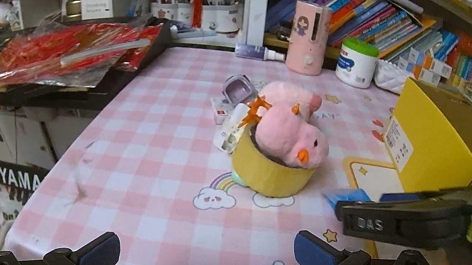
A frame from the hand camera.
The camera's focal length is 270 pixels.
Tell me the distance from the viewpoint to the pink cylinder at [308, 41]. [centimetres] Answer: 51.9 centimetres
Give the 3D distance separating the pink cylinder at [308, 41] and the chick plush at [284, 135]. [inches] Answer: 15.7 inches
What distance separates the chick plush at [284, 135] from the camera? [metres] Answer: 0.247 metres
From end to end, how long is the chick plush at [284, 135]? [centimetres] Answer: 7.4 centimetres
